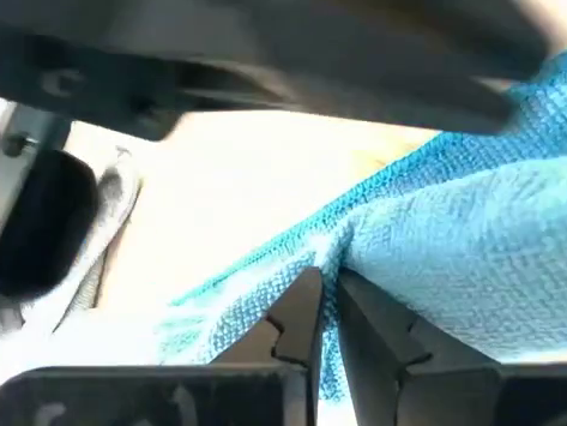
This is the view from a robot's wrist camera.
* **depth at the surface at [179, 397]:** 3.5 centimetres
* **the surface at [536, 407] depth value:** 3.5 centimetres
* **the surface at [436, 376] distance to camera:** 4.6 centimetres
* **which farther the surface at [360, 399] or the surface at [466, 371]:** the surface at [360, 399]
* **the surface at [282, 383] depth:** 3.5 centimetres
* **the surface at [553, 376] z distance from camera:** 3.4 centimetres
